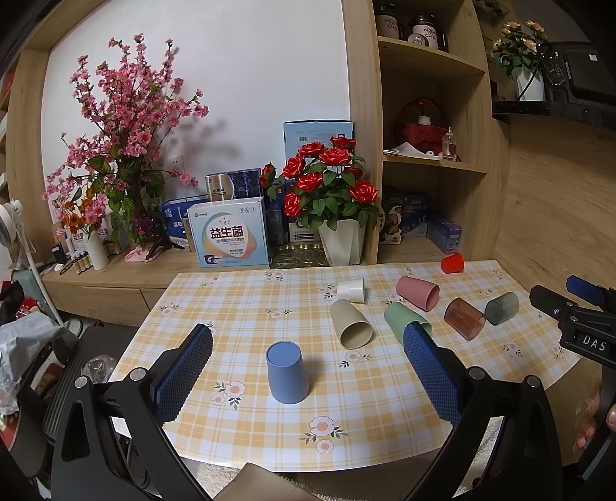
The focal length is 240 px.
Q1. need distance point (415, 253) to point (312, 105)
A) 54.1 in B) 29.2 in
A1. B

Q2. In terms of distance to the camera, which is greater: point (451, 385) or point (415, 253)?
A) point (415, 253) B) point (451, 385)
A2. A

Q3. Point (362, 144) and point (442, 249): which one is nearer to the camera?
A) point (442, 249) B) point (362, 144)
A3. B

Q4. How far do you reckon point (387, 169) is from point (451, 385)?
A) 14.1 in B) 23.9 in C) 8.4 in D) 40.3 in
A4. D

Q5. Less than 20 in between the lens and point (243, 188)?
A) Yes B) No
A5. B

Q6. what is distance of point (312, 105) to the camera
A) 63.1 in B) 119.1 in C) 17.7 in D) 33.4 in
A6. D

